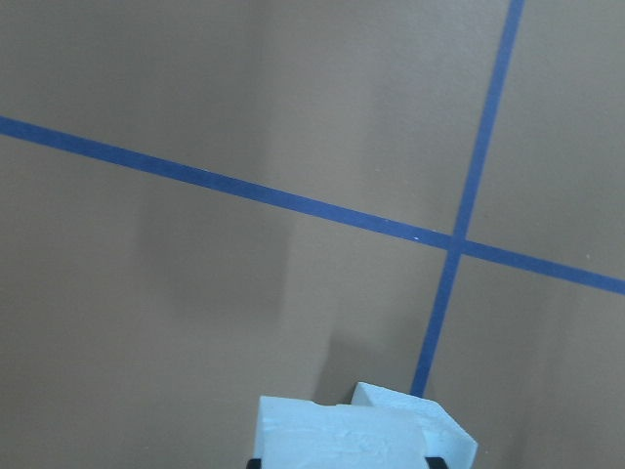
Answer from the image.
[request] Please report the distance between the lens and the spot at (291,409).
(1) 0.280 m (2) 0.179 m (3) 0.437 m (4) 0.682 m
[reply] 2
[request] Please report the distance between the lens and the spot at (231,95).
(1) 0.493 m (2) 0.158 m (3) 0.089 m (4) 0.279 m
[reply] 4
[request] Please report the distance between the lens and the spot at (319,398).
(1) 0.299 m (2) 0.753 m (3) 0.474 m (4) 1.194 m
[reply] 1
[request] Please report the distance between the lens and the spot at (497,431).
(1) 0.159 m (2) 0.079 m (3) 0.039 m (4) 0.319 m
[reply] 4
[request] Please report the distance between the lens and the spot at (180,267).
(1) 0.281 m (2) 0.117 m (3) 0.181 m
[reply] 1
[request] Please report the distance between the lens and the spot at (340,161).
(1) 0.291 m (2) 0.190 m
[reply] 1
